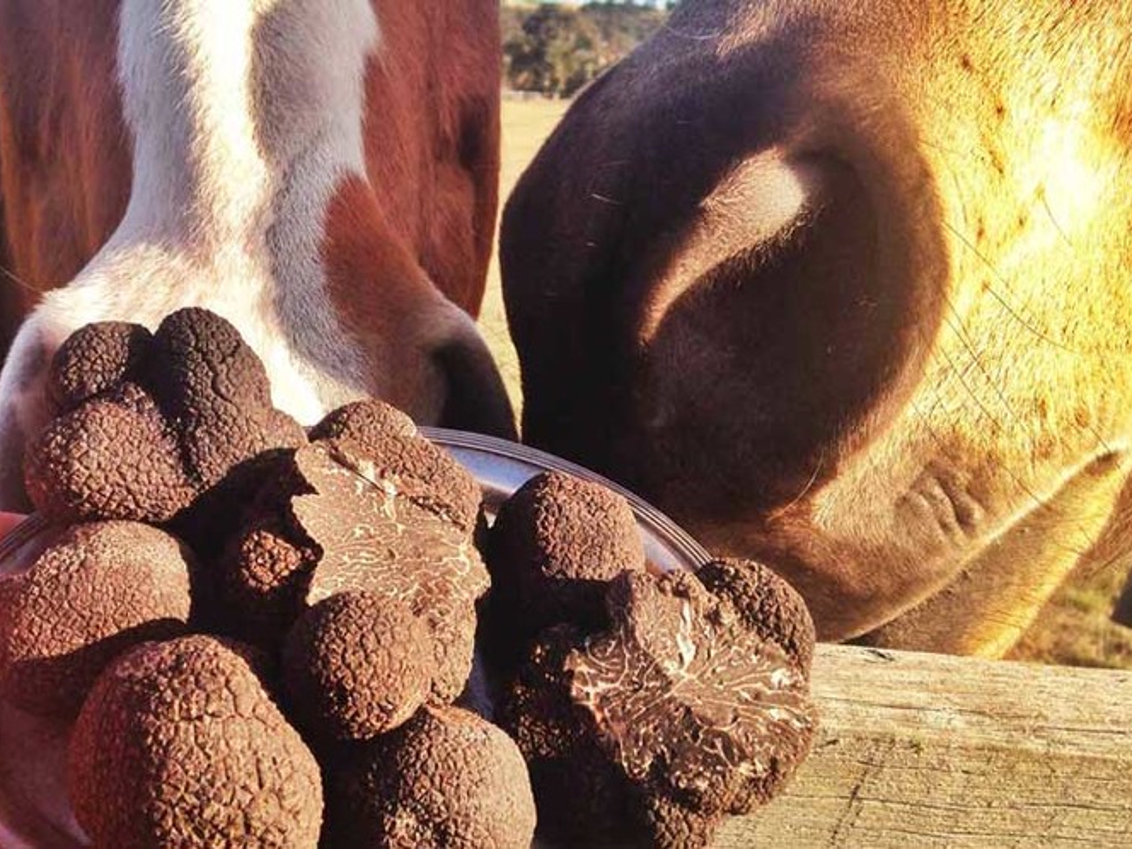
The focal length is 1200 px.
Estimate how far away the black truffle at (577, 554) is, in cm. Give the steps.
Edge pixels: (547, 472), (547, 627)
Actual size: about 3.5 cm
Apparent size = 627 - 472 = 155 px
Depth = focal length * actual size / apparent size = 1200 * 3.5 / 155 = 27.1 cm
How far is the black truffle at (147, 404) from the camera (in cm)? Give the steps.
Edge pixels: (30, 442), (304, 441)
Actual size: about 6.2 cm
Apparent size = sqrt((304 - 30)^2 + (442 - 441)^2) = 274 px
Depth = focal length * actual size / apparent size = 1200 * 6.2 / 274 = 27.2 cm
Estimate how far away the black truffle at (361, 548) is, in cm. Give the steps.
Edge pixels: (357, 403), (357, 679)
Actual size: about 5.8 cm
Apparent size = 679 - 403 = 276 px
Depth = focal length * actual size / apparent size = 1200 * 5.8 / 276 = 25.2 cm
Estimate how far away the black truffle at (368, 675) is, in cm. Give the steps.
Edge pixels: (280, 668), (438, 668)
Actual size: about 2.9 cm
Apparent size = 438 - 280 = 158 px
Depth = focal length * actual size / apparent size = 1200 * 2.9 / 158 = 22.0 cm
